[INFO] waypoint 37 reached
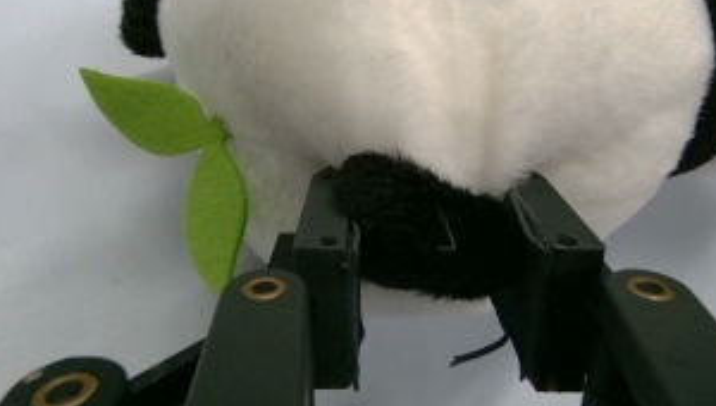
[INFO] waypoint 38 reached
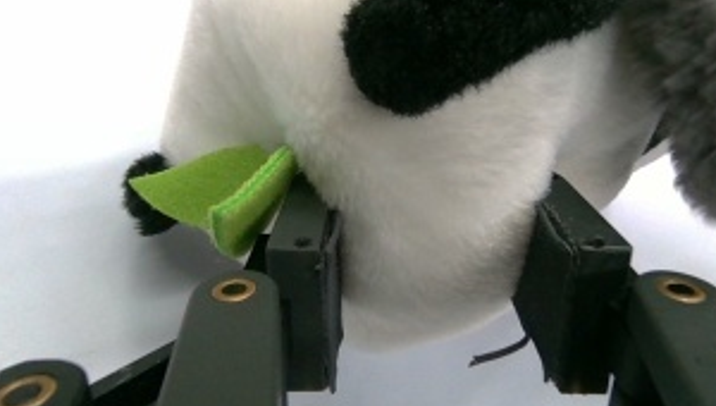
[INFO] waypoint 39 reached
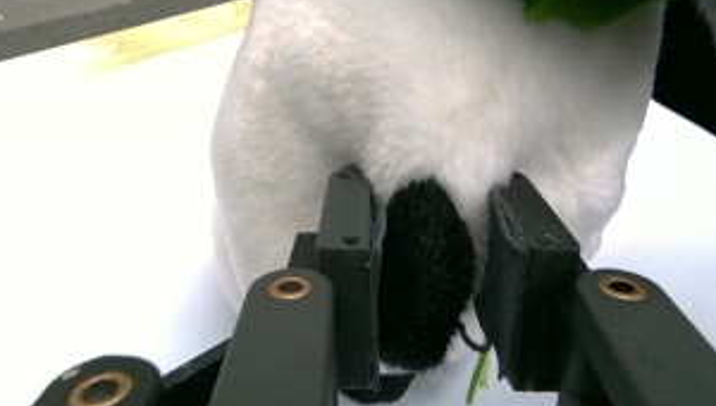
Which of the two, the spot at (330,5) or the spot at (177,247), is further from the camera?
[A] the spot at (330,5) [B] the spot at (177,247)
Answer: B
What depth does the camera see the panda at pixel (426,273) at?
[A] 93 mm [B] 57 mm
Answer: A
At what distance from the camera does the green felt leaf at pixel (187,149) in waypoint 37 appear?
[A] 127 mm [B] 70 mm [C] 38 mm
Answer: A
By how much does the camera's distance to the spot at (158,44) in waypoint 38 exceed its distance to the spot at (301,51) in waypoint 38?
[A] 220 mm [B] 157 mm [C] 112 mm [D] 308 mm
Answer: C
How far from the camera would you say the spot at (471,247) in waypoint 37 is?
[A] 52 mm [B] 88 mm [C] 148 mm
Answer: B
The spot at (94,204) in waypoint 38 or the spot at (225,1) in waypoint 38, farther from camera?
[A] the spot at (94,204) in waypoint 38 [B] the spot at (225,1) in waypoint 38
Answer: A
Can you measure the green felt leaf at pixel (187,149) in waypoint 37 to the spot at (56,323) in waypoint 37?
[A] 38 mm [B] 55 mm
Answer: B
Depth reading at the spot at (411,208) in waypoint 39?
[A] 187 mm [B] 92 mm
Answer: B
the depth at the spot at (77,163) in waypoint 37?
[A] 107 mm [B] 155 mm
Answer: B
